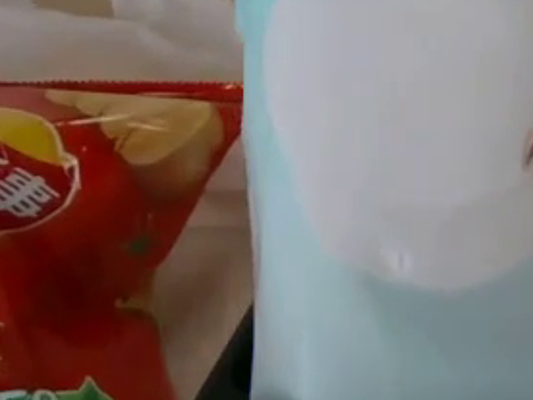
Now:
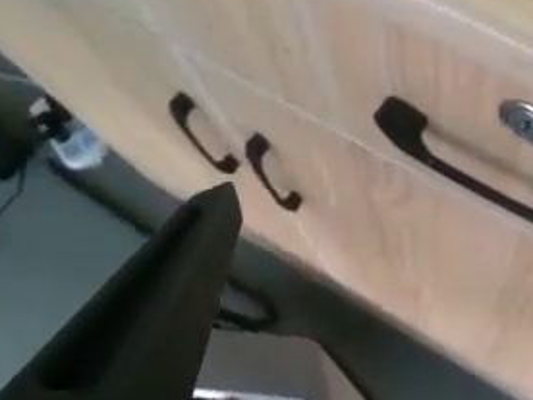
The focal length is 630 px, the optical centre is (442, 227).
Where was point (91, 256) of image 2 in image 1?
out of view
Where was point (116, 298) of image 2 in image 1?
on the gripper
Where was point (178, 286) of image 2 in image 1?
on the gripper
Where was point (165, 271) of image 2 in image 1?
on the gripper
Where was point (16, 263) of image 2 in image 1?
out of view
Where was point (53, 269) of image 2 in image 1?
out of view
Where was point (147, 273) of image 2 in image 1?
on the gripper
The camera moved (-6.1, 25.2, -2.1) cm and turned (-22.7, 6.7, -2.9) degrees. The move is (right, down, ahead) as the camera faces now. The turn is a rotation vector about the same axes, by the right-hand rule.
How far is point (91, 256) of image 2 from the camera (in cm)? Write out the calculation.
In image 1: out of view, so can't triangulate
Depth by eye ≈ 109.2 cm
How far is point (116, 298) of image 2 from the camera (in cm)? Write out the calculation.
In image 1: it moves with the camera, so can't triangulate
Depth by eye ≈ 8.7 cm
